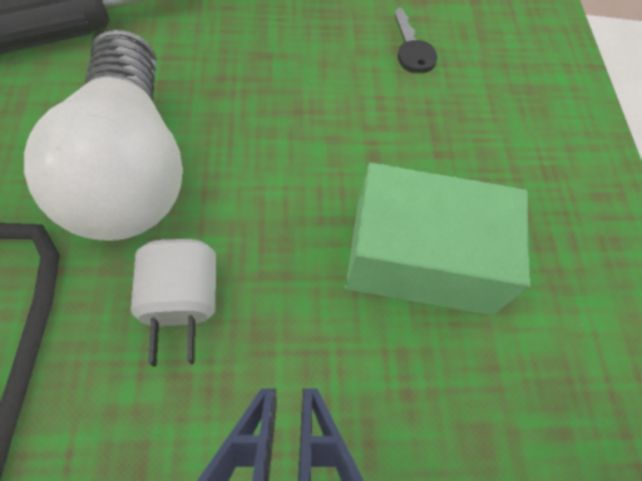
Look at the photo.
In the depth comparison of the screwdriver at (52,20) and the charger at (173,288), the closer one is the charger.
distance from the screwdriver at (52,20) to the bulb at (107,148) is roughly 11 cm
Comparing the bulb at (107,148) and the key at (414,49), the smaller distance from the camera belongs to the bulb.
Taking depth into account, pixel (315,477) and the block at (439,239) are 9 cm apart.
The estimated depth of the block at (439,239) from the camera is 17 cm.
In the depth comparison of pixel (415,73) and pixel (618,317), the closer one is pixel (618,317).
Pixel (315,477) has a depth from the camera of 16 cm.
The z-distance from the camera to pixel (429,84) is 24 cm.
